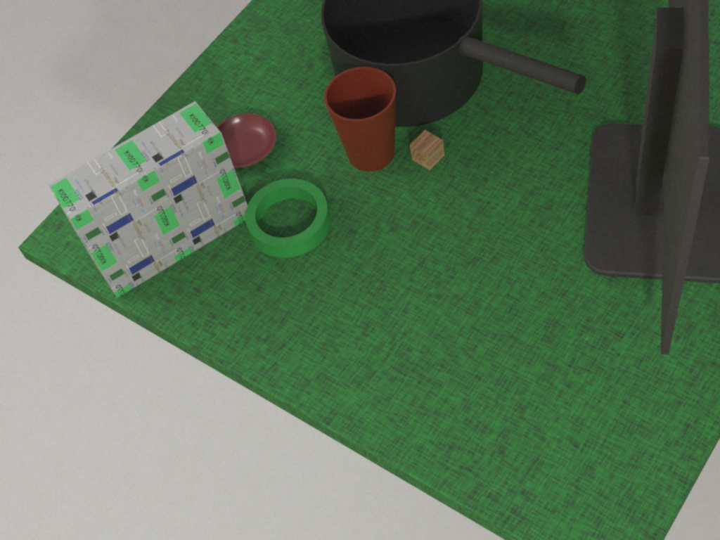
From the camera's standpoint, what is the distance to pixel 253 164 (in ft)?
4.560

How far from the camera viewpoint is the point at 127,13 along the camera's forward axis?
2.751 meters

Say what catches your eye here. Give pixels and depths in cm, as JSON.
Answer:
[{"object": "pot", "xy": [421, 39], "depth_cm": 148.7}, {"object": "box", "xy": [153, 198], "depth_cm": 124.3}]

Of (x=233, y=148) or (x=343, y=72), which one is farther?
(x=233, y=148)

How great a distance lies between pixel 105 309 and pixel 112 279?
1.003 m

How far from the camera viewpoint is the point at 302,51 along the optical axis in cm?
151.0

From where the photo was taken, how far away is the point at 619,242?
126.3 cm

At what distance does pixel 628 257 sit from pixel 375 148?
326 millimetres

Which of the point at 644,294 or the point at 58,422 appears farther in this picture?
the point at 58,422

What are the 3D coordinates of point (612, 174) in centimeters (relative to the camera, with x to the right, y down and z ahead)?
(30.0, -11.3, 131.6)

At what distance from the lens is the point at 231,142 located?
1.431 m

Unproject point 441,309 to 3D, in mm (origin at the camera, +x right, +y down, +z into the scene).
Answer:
(92, 45, 1257)

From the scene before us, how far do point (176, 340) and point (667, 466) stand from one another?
0.563 meters

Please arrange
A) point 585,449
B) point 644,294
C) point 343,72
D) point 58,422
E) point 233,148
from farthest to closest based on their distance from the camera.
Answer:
point 58,422 → point 233,148 → point 343,72 → point 644,294 → point 585,449

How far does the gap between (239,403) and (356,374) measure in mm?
922

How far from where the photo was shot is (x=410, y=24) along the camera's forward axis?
59.27 inches

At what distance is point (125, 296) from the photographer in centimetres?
132.5

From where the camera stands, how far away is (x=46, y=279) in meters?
2.331
